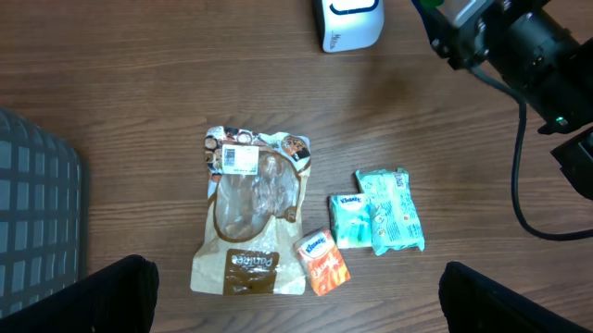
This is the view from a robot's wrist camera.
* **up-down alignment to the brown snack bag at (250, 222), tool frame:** Down 17cm
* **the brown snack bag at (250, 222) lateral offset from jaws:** Left 6cm
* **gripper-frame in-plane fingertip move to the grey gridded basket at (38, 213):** Left 26cm, down 10cm
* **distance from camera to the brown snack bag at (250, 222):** 41cm
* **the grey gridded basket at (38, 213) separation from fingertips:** 33cm
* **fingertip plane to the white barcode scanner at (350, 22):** 40cm
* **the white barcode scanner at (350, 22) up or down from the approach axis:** Up
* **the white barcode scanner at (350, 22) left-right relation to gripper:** Right
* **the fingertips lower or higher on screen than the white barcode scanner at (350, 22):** Lower
